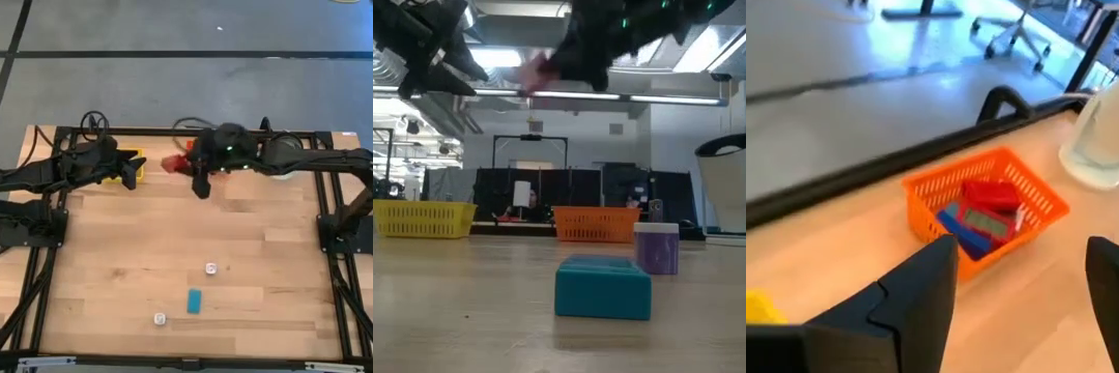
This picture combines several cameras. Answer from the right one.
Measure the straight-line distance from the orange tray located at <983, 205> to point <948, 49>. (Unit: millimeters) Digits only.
2491
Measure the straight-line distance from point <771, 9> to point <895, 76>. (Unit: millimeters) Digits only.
880
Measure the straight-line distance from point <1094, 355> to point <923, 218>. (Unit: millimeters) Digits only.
213
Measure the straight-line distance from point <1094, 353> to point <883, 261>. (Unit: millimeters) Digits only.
224
